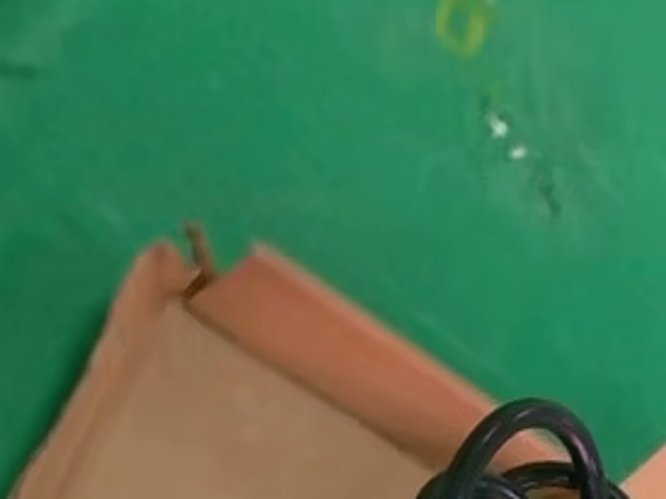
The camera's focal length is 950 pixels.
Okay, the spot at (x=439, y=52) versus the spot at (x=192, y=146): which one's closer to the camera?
The spot at (x=192, y=146) is closer.

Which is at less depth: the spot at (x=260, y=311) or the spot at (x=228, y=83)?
Should be the spot at (x=260, y=311).

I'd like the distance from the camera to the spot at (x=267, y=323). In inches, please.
That's 14.2 in.

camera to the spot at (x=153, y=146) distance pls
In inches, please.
About 15.3 in.

